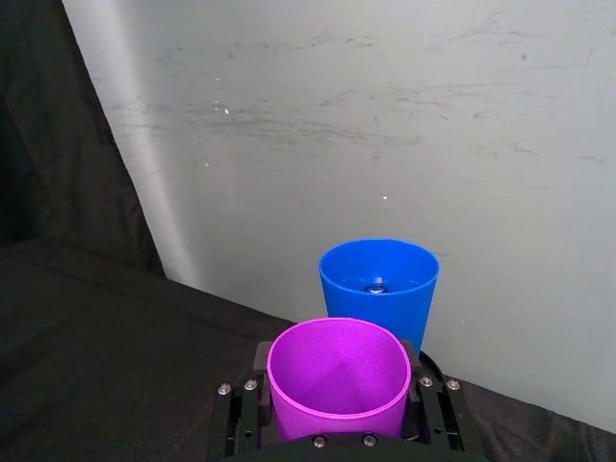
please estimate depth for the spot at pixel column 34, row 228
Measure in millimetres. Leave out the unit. 746
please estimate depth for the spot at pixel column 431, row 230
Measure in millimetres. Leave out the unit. 607
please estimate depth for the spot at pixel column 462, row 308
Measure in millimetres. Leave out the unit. 644
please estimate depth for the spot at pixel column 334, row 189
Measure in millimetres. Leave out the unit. 669
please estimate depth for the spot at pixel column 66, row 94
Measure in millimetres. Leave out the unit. 723
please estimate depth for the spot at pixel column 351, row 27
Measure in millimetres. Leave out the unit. 535
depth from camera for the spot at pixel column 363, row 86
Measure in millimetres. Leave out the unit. 564
